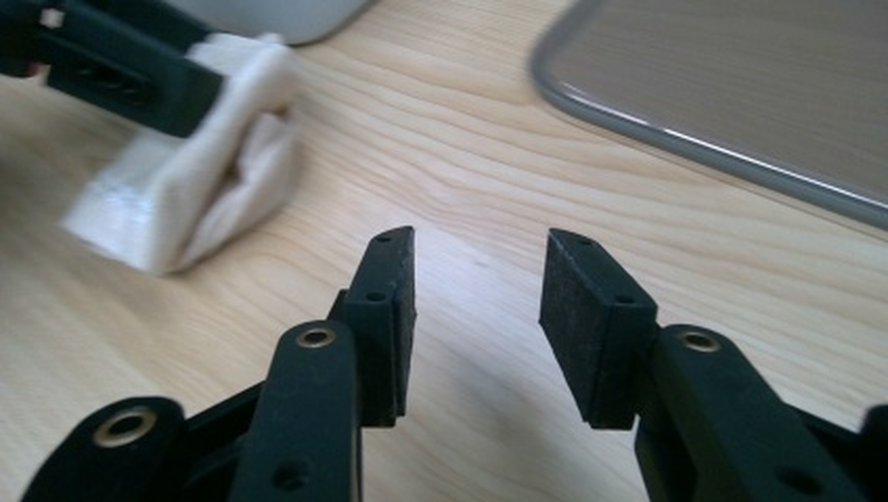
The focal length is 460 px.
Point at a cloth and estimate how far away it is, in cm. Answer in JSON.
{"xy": [189, 189], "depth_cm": 14.0}
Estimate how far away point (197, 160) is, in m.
0.139
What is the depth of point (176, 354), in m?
0.139
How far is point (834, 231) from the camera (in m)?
0.146
